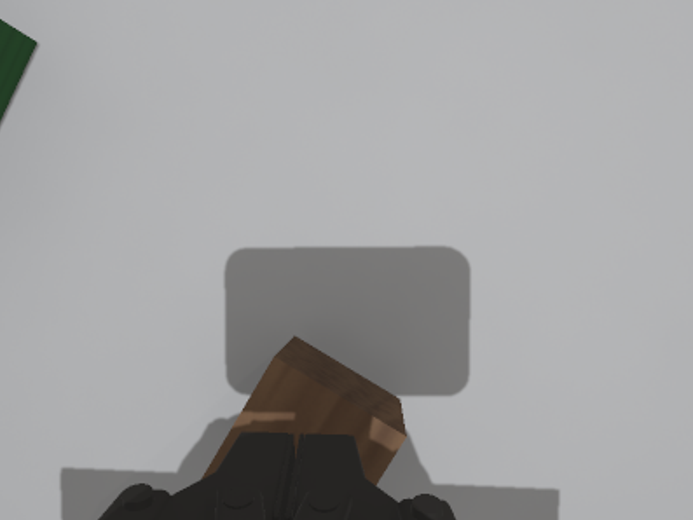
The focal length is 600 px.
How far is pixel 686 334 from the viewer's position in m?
0.151

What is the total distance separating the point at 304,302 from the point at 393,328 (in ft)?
0.079

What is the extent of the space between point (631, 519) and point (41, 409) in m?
0.158

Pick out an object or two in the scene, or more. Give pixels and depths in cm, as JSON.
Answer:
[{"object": "cube", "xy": [322, 407], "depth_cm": 12.3}]

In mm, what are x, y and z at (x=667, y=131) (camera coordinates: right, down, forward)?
(79, -31, 151)

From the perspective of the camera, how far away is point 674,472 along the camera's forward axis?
0.151 m

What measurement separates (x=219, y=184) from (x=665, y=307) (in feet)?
0.385

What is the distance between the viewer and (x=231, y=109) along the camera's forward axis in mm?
156

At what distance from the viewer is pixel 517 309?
0.501 ft

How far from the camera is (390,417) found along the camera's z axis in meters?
0.129

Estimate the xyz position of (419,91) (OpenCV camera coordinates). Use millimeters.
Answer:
(18, -42, 153)

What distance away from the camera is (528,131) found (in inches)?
5.99

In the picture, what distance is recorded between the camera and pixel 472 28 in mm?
153

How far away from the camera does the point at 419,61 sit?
153mm
